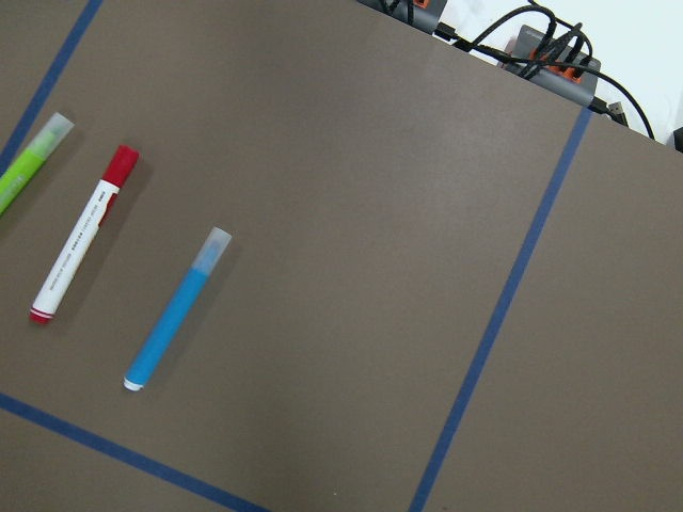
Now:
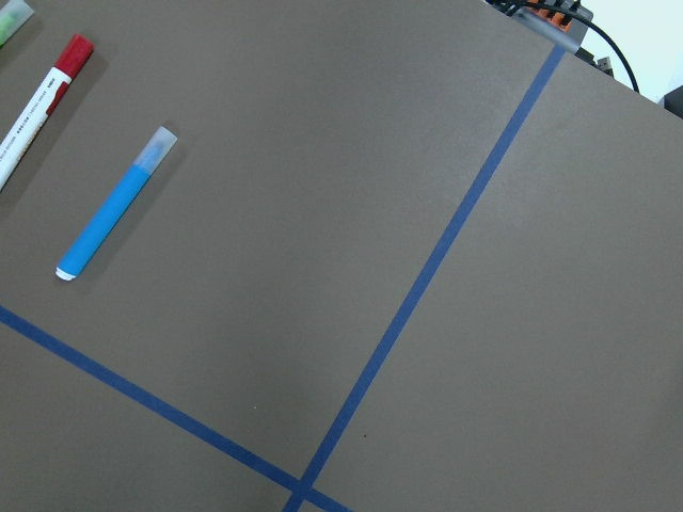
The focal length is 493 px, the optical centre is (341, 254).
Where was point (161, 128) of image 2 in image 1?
[215, 228]
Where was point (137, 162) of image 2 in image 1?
[195, 264]
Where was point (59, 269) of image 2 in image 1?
[126, 380]
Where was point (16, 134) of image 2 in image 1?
[71, 251]
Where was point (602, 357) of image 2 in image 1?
[664, 404]
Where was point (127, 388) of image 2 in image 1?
[207, 492]
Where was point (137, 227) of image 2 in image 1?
[199, 329]
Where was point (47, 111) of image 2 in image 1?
[99, 224]
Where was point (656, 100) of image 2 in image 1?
[667, 139]
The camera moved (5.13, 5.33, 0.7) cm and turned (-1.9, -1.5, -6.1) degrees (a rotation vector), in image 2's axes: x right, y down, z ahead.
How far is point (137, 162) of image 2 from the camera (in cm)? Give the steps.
In image 1: (195, 264)
Lens distortion: small
Corrected for the turn = (195, 264) rotated by (1.9, 1.5, 6.1) degrees = (209, 233)
Shift in x = 209 - 137 = 72 px
Pixels from centre = 209 - 341 = -132 px
Depth = (focal length * move right - pixels from centre * move ahead) / shift = (493 * 5.13 - (-132) * 0.7) / 72 = (2529.09 - (-92.4)) / 72 = 2621.49 / 72 = 36.4 cm
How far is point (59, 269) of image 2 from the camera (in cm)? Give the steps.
In image 1: (126, 380)
Lens distortion: small
Corrected for the turn = (126, 380) rotated by (1.9, 1.5, 6.1) degrees = (132, 339)
Shift in x = 132 - 59 = 73 px
Pixels from centre = 132 - 341 = -209 px
Depth = (focal length * move right - pixels from centre * move ahead) / shift = (493 * 5.13 - (-209) * 0.7) / 73 = (2529.09 - (-146.3)) / 73 = 2675.39 / 73 = 36.6 cm
